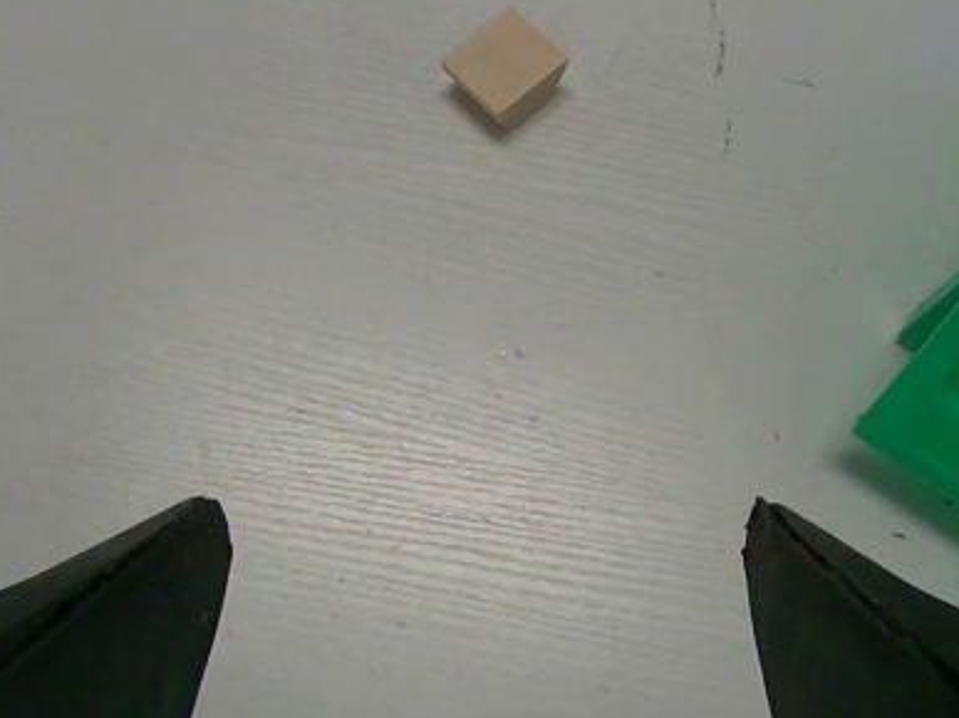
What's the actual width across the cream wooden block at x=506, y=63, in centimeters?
Close to 3 centimeters.
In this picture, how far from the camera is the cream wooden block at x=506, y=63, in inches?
It's about 13 inches away.
